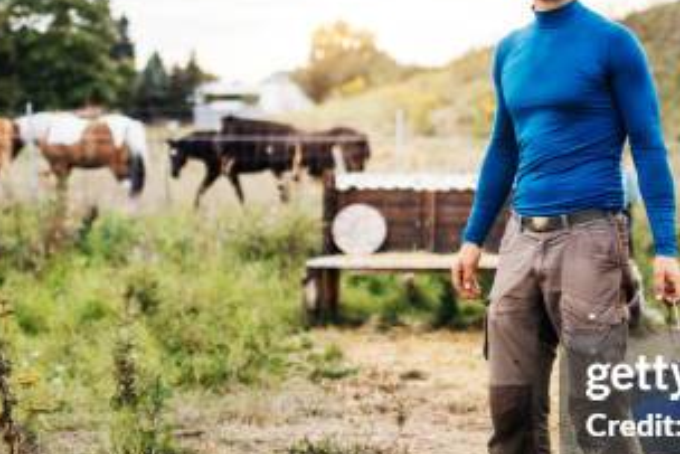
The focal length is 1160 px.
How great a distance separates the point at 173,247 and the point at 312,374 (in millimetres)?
3875

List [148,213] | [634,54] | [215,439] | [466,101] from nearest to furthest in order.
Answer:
[634,54] → [215,439] → [148,213] → [466,101]

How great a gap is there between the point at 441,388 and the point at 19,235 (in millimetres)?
4547

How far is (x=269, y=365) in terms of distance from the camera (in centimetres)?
704

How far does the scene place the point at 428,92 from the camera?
35741 millimetres

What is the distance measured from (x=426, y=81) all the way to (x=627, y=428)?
3567cm

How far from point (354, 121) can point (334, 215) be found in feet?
86.1

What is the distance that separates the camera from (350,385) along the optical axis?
22.4ft

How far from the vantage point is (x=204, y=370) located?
21.9ft

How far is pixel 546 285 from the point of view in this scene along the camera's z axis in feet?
11.4

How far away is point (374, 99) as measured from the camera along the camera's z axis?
130 ft

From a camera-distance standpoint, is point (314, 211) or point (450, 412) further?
point (314, 211)

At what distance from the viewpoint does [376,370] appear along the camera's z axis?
7251 mm

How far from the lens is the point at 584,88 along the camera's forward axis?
133 inches

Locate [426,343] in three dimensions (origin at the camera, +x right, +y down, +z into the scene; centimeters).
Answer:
(62, 84, 829)

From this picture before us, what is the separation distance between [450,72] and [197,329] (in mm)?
31448

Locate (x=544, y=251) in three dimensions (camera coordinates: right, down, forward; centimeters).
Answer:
(62, 7, 348)

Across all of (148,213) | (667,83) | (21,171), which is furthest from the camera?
(667,83)

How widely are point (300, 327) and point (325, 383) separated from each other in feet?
5.99

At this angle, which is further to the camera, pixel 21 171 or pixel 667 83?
pixel 667 83

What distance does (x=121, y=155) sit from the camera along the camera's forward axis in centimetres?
1621

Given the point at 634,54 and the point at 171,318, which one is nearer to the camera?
the point at 634,54

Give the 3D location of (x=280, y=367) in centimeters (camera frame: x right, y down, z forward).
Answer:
(-36, 86, 707)
